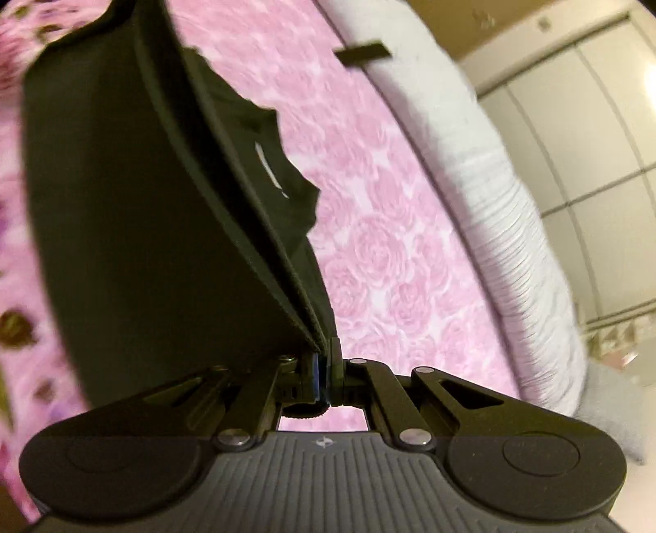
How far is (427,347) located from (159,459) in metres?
0.53

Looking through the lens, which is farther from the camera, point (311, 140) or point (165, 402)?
point (311, 140)

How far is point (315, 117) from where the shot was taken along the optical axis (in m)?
0.52

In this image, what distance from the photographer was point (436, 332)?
0.55m

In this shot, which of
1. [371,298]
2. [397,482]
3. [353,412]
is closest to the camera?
[397,482]

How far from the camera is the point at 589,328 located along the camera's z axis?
4.609 feet

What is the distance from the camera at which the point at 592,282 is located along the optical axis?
142.4 centimetres

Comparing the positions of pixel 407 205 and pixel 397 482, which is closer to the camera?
pixel 397 482

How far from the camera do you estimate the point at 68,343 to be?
0.19 m

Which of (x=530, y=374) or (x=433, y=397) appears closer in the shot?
(x=433, y=397)

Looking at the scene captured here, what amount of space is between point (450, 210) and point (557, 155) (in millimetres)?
1366

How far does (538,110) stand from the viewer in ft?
4.35

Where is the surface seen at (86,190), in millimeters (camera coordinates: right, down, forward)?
(-206, -77, 193)

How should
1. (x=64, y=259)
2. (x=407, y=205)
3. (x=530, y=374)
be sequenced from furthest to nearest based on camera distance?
(x=530, y=374), (x=407, y=205), (x=64, y=259)

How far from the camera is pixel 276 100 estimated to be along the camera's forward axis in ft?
1.57

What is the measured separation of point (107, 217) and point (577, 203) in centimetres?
210.3

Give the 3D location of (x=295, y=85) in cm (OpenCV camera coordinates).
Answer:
(-6.4, -39.4, 52.4)

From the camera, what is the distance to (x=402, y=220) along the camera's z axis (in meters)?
0.58

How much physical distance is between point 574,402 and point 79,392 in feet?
3.77

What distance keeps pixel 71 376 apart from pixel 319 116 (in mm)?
569

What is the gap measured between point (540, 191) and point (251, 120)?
6.100ft

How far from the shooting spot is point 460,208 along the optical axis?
702mm

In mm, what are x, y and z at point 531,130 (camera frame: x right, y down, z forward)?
(1253, -929, 1417)
